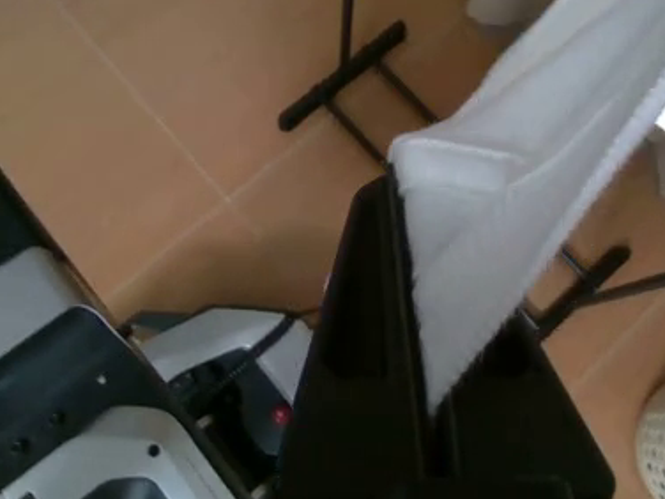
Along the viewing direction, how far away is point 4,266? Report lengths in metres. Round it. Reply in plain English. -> It's roughly 0.4 metres from the lens.
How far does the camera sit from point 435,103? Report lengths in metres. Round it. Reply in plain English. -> That's 1.4 metres.
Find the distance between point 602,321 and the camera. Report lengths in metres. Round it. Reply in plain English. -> Its depth is about 1.3 metres.
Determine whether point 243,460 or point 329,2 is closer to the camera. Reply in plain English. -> point 243,460
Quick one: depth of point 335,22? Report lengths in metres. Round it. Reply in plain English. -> 1.4 metres from the camera.
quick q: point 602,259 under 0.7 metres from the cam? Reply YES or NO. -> NO
